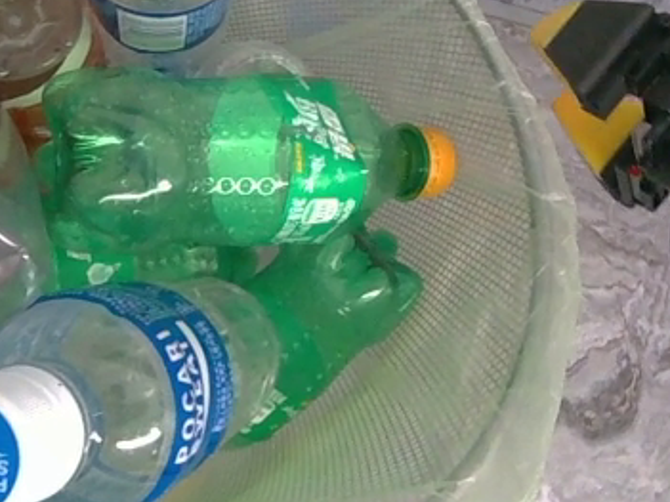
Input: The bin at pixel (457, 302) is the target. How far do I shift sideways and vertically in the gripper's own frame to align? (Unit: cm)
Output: Shift 4.4 centimeters right and 10.2 centimeters down.
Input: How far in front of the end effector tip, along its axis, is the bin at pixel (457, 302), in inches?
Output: 7.4 inches from the fingertips.
